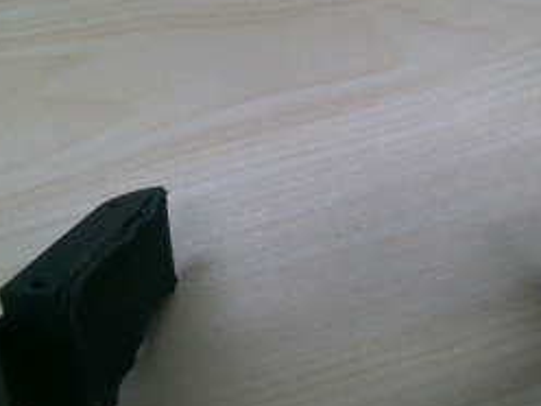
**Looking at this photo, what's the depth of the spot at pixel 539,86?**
0.118 metres

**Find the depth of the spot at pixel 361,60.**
0.128 metres

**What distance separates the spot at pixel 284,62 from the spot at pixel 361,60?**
0.021 metres

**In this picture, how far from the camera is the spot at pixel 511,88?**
0.118 metres

